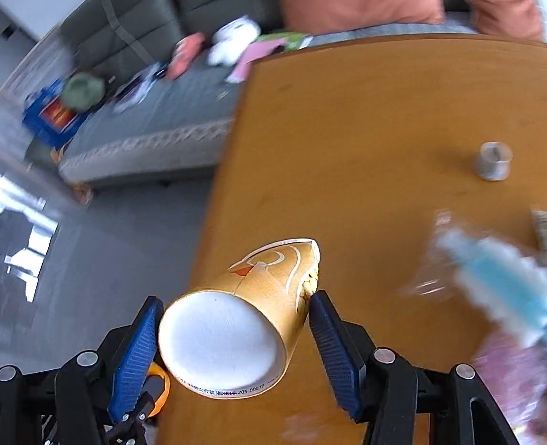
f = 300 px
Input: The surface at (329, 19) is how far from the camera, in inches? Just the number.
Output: 31.3
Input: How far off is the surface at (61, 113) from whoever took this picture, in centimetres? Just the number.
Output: 124.2
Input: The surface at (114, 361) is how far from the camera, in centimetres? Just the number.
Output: 6.8
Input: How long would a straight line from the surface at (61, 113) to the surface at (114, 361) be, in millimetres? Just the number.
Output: 1749
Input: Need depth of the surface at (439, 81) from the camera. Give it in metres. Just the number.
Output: 0.293
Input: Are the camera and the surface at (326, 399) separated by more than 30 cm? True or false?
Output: false
